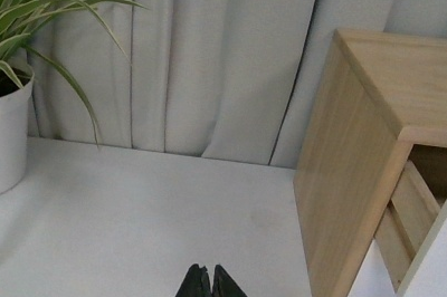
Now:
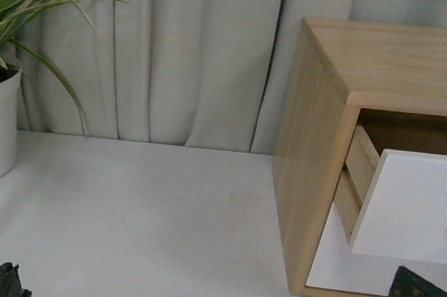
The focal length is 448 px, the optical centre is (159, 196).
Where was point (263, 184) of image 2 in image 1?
[284, 201]
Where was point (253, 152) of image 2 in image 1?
[273, 165]
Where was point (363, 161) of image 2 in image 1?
[417, 204]
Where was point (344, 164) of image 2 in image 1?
[390, 201]
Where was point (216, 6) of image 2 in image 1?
[242, 14]
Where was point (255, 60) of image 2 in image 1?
[281, 72]
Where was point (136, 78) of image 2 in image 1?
[154, 87]
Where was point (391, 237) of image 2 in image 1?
out of view
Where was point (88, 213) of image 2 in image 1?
[103, 232]
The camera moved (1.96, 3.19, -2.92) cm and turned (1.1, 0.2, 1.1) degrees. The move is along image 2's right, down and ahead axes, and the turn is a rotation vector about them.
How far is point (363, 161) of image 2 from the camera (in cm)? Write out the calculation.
In image 1: (417, 204)
Lens distortion: small
Without the rotation = (417, 204) rotated by (-1.1, -0.2, -1.1) degrees = (415, 208)
Shift in x = 415 - 363 = 52 px
Pixels from centre = 415 - 159 = 256 px
Depth = (focal length * move right - pixels from centre * move ahead) / shift = (448 * 1.96 - 256 * (-2.92)) / 52 = (878.08 - (-747.52)) / 52 = 1625.6 / 52 = 31.3 cm
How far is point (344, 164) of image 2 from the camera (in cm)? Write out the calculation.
In image 1: (390, 201)
Lens distortion: small
Without the rotation = (390, 201) rotated by (-1.1, -0.2, -1.1) degrees = (388, 205)
Shift in x = 388 - 344 = 44 px
Pixels from centre = 388 - 159 = 229 px
Depth = (focal length * move right - pixels from centre * move ahead) / shift = (448 * 1.96 - 229 * (-2.92)) / 44 = (878.08 - (-668.68)) / 44 = 1546.76 / 44 = 35.2 cm
